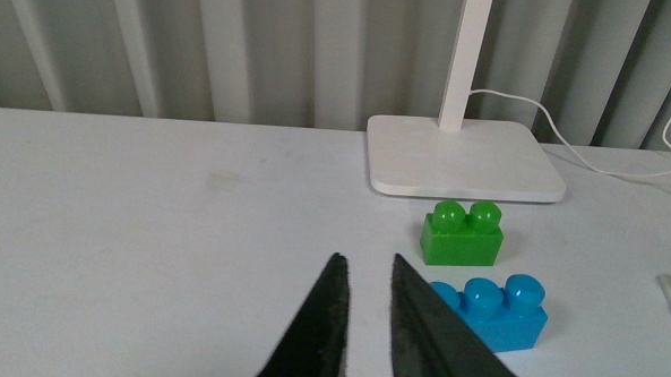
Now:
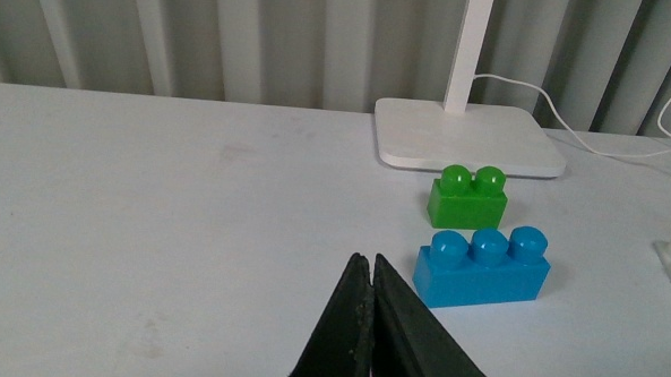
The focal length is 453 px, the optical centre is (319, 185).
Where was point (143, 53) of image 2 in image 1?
[127, 72]
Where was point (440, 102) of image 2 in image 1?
[435, 119]
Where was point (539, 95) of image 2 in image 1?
[537, 110]
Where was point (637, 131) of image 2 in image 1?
[641, 144]
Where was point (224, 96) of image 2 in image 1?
[213, 115]
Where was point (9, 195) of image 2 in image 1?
out of view
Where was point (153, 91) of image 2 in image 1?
[140, 110]
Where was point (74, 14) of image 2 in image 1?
[53, 34]
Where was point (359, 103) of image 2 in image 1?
[351, 119]
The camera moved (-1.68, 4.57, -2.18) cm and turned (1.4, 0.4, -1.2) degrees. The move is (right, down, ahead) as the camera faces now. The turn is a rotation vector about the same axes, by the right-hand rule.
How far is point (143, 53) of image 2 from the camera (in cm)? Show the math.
Match in image 1: (127, 72)
Lens distortion: small
With the camera's turn undone = (127, 72) rotated by (-1.4, -0.4, 1.2) degrees = (127, 79)
Shift in y = 79 - 53 = 26 px
Pixels from centre = 79 - 185 = -106 px
Depth = (focal length × move down - pixels from centre × move ahead) / shift = (453 × 4.57 - (-106) × (-2.18)) / 26 = (2070.21 - 231.08) / 26 = 1839.13 / 26 = 70.7 cm
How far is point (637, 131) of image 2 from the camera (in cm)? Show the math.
Match in image 1: (641, 144)
Lens distortion: small
With the camera's turn undone = (641, 144) rotated by (-1.4, -0.4, 1.2) degrees = (636, 162)
Shift in y = 162 - 131 = 31 px
Pixels from centre = 162 - 185 = -23 px
Depth = (focal length × move down - pixels from centre × move ahead) / shift = (453 × 4.57 - (-23) × (-2.18)) / 31 = (2070.21 - 50.14) / 31 = 2020.07 / 31 = 65.2 cm
